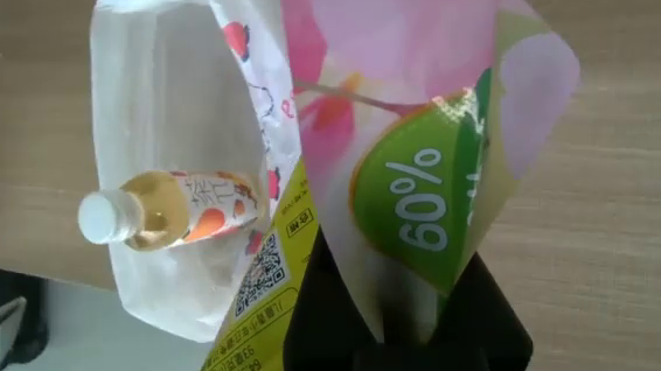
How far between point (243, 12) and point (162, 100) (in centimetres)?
15.3

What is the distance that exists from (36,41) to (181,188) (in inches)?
18.07

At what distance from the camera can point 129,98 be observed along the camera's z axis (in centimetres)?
36.6

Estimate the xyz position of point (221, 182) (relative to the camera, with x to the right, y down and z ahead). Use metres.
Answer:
(-0.105, -0.003, 0.371)

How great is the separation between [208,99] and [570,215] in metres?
0.38

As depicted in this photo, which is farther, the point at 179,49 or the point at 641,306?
the point at 179,49

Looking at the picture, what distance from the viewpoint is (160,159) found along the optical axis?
0.40 metres

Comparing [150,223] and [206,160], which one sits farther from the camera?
[206,160]

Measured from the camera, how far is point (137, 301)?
14.56 inches

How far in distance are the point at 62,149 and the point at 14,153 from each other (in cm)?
10.9

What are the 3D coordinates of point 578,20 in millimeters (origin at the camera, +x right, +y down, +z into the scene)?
(212, -141, 314)

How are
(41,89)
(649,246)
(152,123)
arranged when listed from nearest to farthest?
(649,246) < (152,123) < (41,89)

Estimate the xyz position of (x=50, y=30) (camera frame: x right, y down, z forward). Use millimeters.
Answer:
(-407, -226, 565)

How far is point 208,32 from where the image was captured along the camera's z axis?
417mm

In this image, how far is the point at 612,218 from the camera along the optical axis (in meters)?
0.31

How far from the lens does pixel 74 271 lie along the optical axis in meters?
0.55

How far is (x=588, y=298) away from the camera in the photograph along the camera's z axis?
31.4cm

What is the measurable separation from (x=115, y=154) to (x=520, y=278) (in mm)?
388

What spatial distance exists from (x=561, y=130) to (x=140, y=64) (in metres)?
0.39

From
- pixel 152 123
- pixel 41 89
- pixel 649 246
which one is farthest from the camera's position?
pixel 41 89

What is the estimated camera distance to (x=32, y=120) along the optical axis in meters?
0.58

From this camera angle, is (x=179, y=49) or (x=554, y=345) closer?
(x=554, y=345)

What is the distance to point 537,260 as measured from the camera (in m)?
0.33
